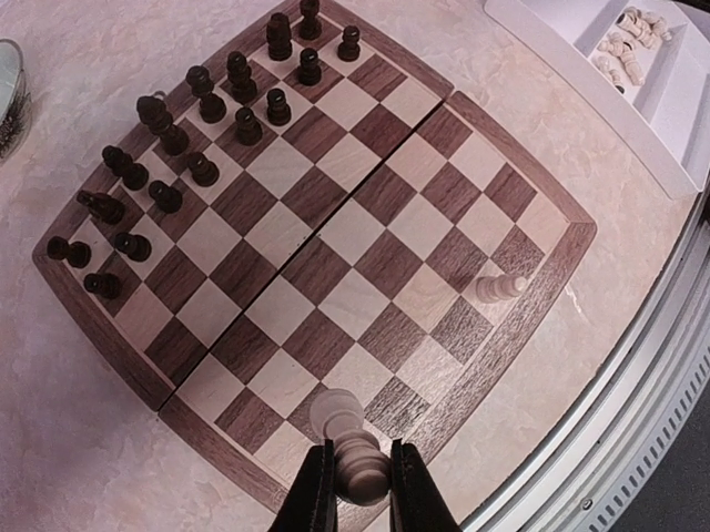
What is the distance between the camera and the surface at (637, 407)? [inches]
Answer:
10.2
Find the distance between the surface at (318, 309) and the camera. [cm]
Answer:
22.0
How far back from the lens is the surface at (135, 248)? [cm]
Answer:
20.5
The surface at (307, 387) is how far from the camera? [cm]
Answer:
21.4
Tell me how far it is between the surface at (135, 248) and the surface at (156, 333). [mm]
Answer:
51
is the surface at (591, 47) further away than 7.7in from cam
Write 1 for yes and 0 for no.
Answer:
1
